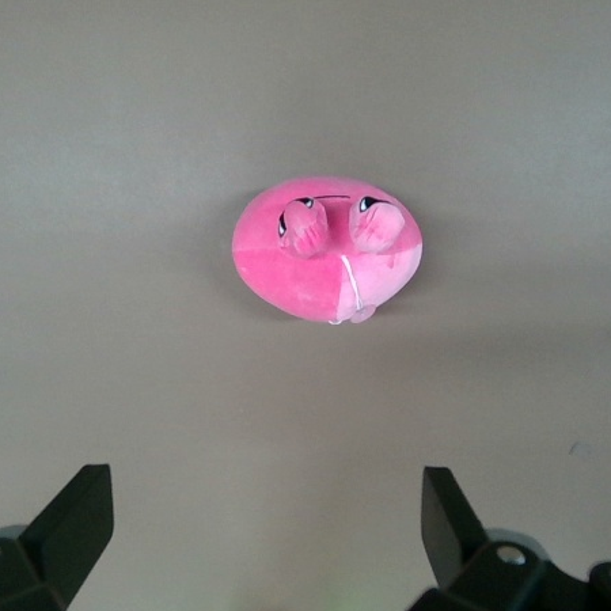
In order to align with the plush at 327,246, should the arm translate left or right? right
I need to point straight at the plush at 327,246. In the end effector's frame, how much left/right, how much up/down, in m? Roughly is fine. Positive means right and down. (0.03, -0.08)
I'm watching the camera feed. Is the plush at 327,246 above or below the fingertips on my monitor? above
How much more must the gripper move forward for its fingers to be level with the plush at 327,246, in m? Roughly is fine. 0.30
